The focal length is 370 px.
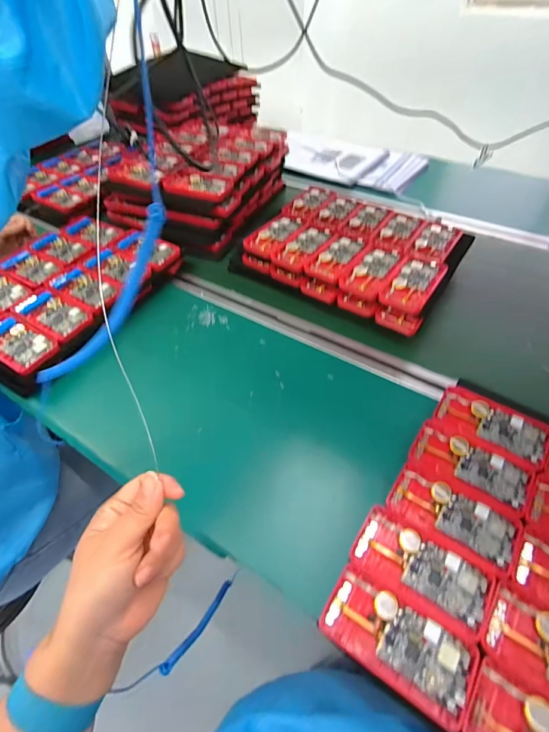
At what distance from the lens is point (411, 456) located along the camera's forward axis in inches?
16.69

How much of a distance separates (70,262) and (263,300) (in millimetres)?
345

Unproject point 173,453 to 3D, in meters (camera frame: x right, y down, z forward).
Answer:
(-0.155, 0.135, 0.570)

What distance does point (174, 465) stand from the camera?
1.877 feet

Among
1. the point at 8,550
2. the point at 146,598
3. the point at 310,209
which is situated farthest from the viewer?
the point at 310,209

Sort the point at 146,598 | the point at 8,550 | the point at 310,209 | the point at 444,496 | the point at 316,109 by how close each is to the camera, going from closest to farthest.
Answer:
1. the point at 146,598
2. the point at 444,496
3. the point at 8,550
4. the point at 310,209
5. the point at 316,109

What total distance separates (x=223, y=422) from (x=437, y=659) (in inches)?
14.87

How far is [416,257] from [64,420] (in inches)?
23.08

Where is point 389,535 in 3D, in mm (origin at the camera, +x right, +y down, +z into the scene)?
(114, 168, 367)

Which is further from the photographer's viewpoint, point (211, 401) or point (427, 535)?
point (211, 401)

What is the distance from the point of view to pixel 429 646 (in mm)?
310

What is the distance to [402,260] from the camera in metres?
0.587

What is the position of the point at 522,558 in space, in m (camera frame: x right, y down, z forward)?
(0.237, 0.184, 0.353)

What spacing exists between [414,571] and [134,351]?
18.32 inches

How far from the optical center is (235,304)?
0.642 m

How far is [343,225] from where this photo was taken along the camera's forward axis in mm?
666

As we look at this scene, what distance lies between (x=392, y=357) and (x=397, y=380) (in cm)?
5.7

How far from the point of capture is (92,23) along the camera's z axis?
0.674 feet

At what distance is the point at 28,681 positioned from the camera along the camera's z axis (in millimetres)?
238

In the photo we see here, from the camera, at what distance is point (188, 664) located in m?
0.762

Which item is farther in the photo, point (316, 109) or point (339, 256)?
point (316, 109)

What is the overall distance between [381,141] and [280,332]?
2.029 m

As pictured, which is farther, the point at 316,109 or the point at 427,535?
the point at 316,109
